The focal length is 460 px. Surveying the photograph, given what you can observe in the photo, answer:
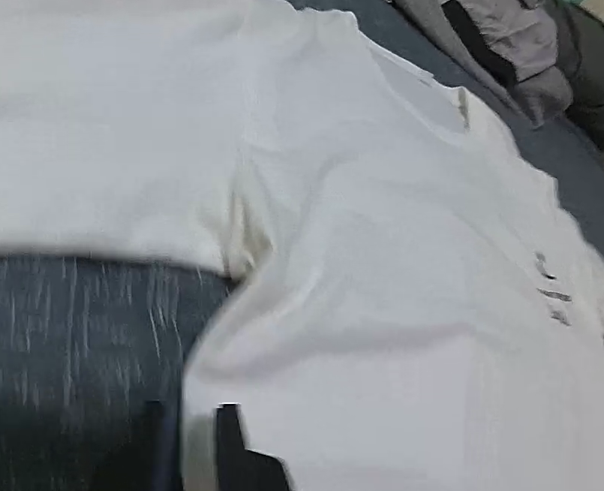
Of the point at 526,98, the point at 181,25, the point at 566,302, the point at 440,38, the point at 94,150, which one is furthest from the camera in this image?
the point at 526,98

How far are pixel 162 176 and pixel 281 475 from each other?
0.108 meters

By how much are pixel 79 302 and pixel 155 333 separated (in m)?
0.025

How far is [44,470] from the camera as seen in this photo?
0.301ft

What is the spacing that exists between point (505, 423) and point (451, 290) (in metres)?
0.082

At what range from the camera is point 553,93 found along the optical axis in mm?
665

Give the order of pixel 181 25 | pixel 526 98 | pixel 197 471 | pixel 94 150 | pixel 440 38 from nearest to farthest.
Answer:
pixel 197 471
pixel 94 150
pixel 181 25
pixel 440 38
pixel 526 98

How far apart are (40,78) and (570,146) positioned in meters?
1.007

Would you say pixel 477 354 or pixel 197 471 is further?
pixel 477 354

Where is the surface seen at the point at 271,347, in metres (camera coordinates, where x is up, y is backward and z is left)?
(-0.032, -0.144, 0.009)

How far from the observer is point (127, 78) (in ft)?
0.552

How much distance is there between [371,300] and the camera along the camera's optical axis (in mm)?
192

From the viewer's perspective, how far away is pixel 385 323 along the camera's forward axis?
0.194 meters

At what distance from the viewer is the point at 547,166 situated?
629mm

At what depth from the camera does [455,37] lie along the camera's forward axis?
583 millimetres

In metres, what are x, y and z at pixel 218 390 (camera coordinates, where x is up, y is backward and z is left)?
(-0.042, -0.128, 0.024)

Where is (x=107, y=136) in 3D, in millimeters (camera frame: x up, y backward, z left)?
(40, -148, 66)

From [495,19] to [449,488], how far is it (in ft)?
2.261

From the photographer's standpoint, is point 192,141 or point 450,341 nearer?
point 192,141

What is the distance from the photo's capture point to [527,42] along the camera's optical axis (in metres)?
0.666

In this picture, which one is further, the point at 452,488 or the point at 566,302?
the point at 566,302

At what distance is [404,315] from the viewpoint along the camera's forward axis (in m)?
0.205

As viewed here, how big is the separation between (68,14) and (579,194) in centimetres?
80.3
